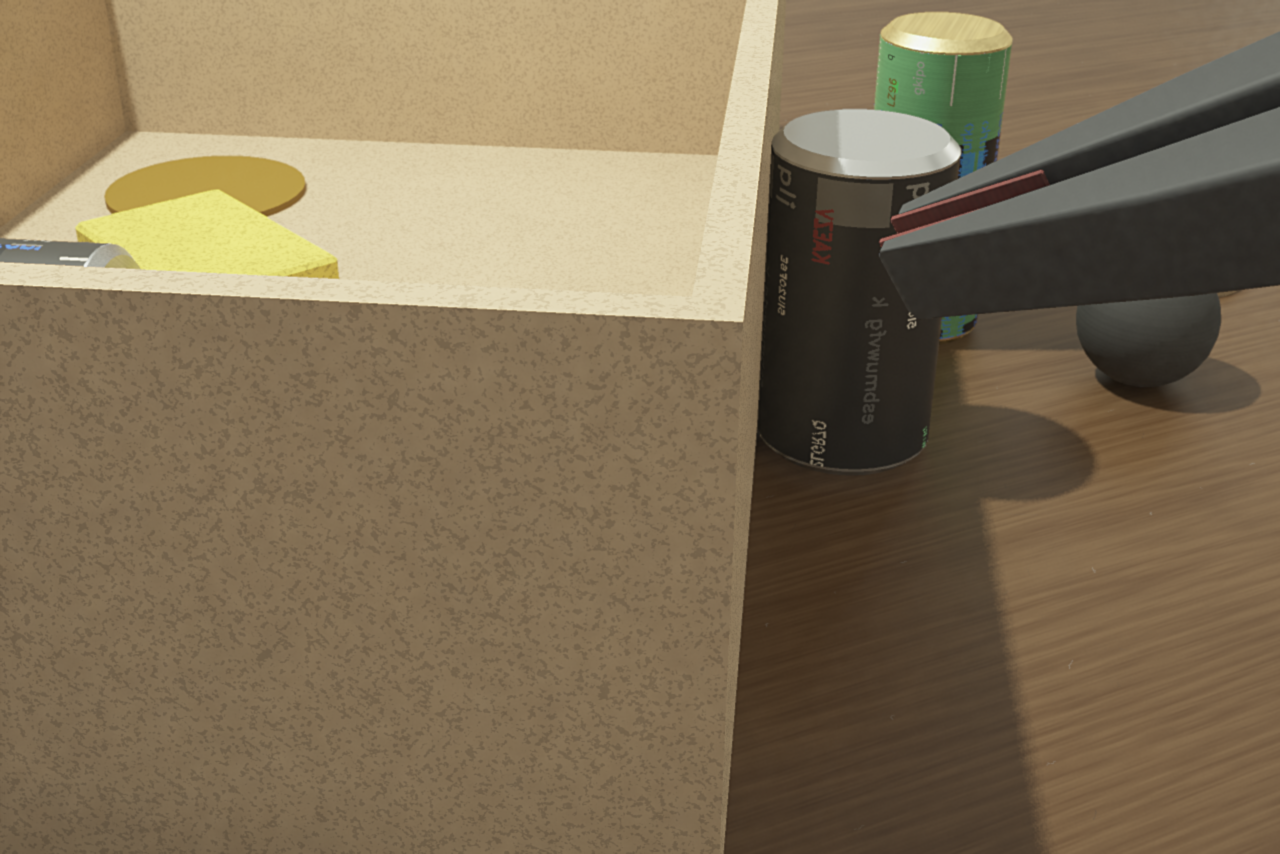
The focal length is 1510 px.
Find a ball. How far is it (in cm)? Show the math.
Pixel: (1150, 337)
Edge pixels: (1083, 349), (1218, 336)
Size in the image = √((1218 − 1083)² + (349 − 336)²) = 136 px
Actual size ≈ 5.2 cm
Distance = focal length × actual size ÷ size in the image = 1510 × 5.2 ÷ 136 = 57.7 cm
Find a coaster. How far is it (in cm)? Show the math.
Pixel: (208, 173)
Edge pixels: (111, 183), (305, 187)
Size in the image = √((305 − 111)² + (187 − 183)²) = 194 px
Actual size ≈ 10.5 cm
Distance = focal length × actual size ÷ size in the image = 1510 × 10.5 ÷ 194 = 81.7 cm
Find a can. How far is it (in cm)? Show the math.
Pixel: (841, 295)
Edge pixels: (845, 474), (868, 110)
Size in the image = √((868 − 845)² + (474 − 110)²) = 365 px
Actual size ≈ 13.2 cm
Distance = focal length × actual size ÷ size in the image = 1510 × 13.2 ÷ 365 = 54.6 cm
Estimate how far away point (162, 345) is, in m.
0.295
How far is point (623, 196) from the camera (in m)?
0.816
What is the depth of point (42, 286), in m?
0.291
